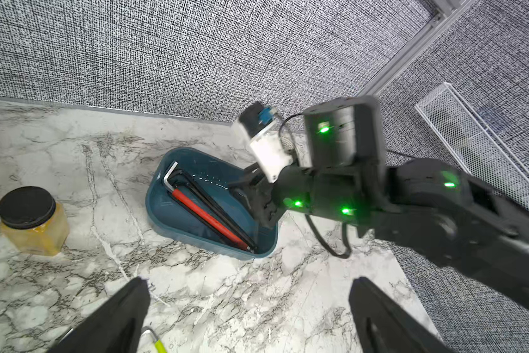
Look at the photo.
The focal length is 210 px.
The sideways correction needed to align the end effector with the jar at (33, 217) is 22.3 centimetres left.
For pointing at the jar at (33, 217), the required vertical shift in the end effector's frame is down.
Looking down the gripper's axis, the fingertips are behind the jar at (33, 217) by 11.4 centimetres.
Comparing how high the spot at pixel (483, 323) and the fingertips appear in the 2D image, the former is lower.
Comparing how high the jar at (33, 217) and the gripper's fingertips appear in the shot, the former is higher.
